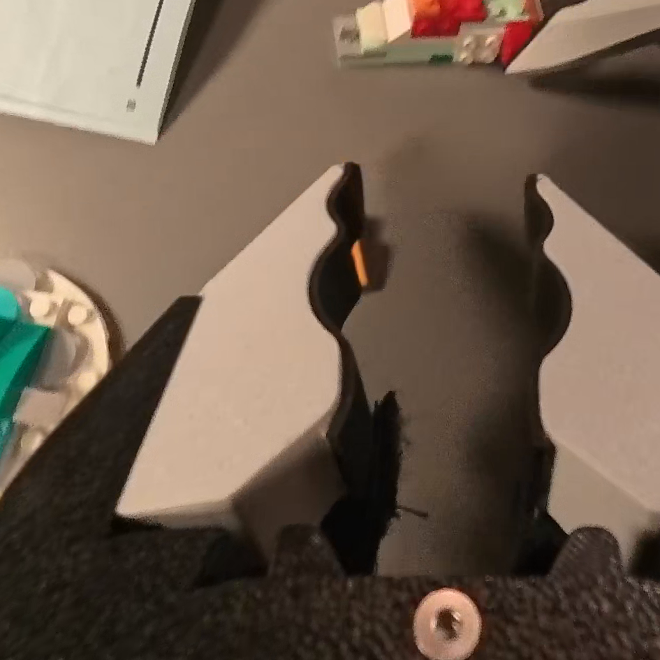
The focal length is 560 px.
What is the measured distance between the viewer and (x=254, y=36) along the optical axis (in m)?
0.188

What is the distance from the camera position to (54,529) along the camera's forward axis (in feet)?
0.237

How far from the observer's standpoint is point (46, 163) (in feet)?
0.602

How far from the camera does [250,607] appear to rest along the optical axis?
0.058 meters

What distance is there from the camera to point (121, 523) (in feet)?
0.235
